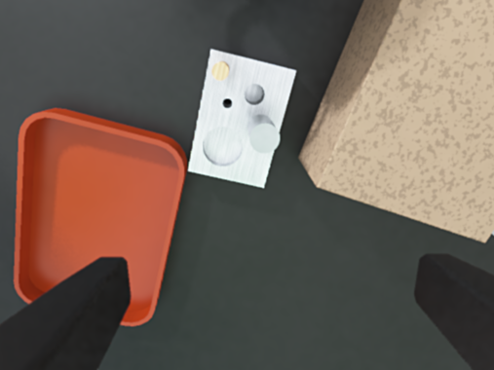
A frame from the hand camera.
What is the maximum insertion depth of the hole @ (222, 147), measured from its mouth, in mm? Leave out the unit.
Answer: 11
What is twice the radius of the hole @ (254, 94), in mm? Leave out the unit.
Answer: 18
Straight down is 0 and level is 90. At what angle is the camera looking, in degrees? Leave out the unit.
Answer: 19
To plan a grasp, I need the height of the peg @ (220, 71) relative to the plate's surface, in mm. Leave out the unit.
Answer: 55
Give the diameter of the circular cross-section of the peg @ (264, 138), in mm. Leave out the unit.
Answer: 23
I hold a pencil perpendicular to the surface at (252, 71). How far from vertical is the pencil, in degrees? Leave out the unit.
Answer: 0
